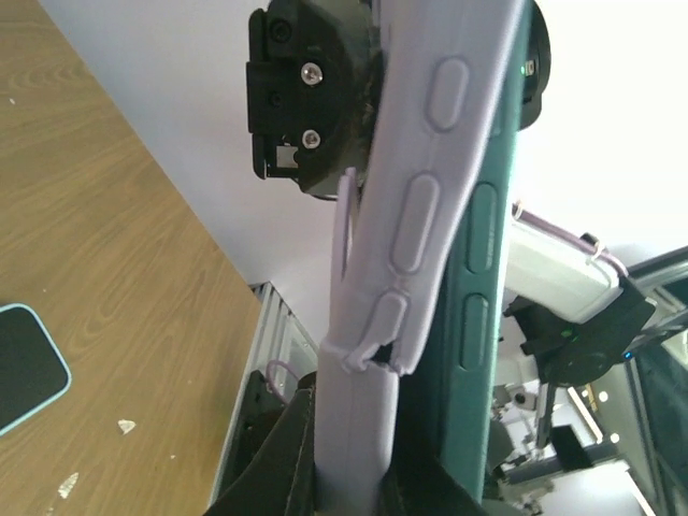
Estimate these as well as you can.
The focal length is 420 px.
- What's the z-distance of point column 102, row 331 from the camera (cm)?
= 38.0
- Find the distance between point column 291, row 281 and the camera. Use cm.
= 75.8
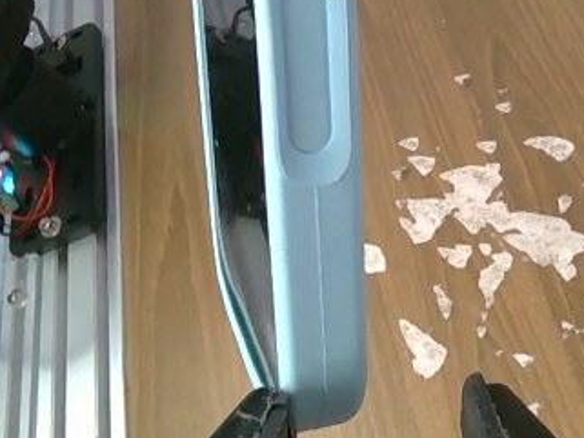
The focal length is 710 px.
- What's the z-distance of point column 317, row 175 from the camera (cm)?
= 8.4
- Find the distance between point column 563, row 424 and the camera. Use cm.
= 31.1
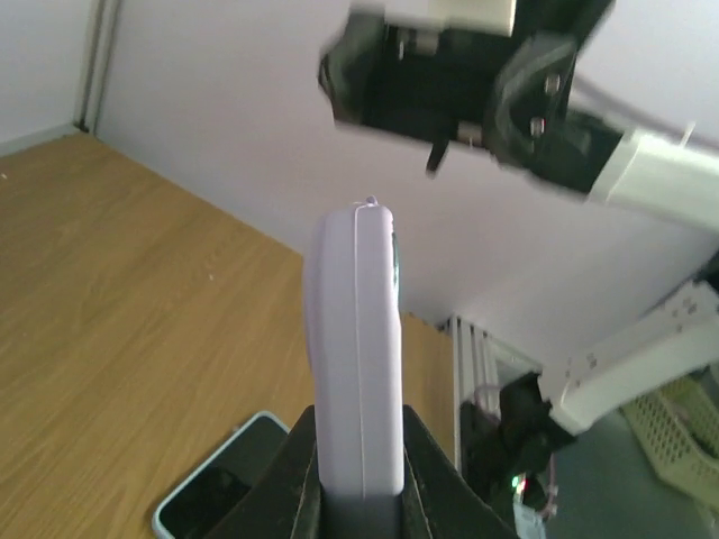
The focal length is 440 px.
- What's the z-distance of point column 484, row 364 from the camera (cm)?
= 76.1
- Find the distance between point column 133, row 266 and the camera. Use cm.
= 53.9
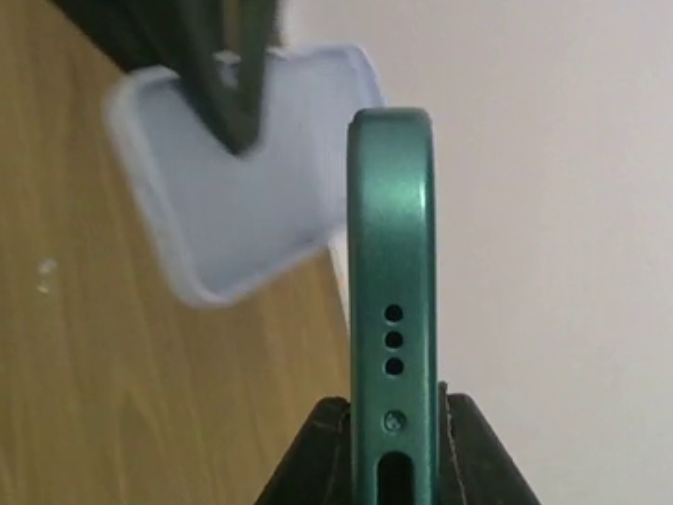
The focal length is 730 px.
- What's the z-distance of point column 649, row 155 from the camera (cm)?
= 48.5
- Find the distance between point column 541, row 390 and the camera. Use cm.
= 54.8
